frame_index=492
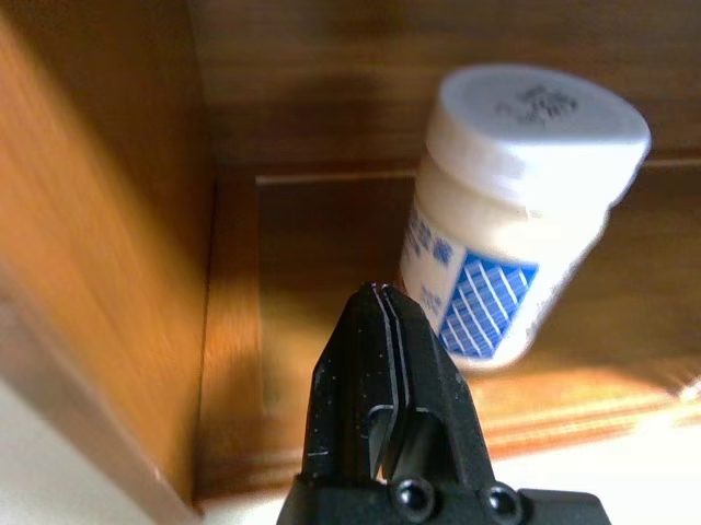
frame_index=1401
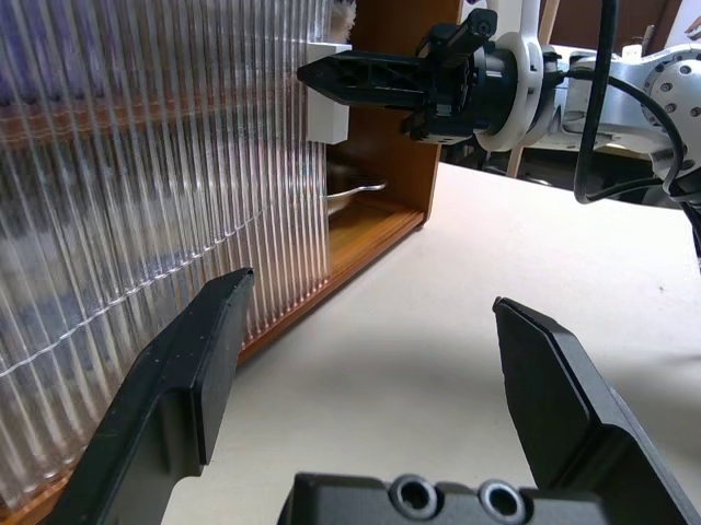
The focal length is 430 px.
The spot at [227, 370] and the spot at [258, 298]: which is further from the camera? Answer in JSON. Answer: {"value": "spot at [258, 298]"}
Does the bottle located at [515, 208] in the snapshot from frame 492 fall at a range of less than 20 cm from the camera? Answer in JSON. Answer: {"value": true}
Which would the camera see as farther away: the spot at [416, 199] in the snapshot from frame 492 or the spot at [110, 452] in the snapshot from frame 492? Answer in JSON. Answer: {"value": "spot at [416, 199] in the snapshot from frame 492"}
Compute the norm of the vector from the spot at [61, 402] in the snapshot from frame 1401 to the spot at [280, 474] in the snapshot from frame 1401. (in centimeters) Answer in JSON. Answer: {"value_cm": 10.7}
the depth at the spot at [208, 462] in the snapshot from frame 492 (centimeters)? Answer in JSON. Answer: {"value_cm": 11.8}
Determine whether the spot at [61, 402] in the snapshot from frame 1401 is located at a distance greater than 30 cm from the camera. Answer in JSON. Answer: {"value": false}
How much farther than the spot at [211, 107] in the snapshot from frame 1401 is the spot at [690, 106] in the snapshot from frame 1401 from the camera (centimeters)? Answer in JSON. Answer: {"value_cm": 4.2}
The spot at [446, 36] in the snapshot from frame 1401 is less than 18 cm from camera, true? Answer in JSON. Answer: {"value": false}
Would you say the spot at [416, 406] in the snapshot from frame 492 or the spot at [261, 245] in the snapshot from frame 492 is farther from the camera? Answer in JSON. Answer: {"value": "spot at [261, 245] in the snapshot from frame 492"}
